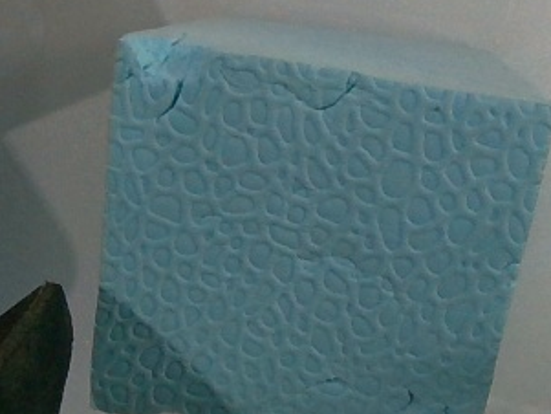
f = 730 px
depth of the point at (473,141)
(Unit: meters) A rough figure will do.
Its depth is about 0.10 meters.
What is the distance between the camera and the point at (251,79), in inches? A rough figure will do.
It's roughly 4 inches from the lens.
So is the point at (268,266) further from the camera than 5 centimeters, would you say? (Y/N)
Y
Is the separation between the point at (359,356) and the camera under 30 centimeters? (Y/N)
Y
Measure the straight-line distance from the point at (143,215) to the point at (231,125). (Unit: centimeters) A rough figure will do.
Around 2 centimeters.
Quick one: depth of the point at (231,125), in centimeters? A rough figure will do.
10 centimeters.
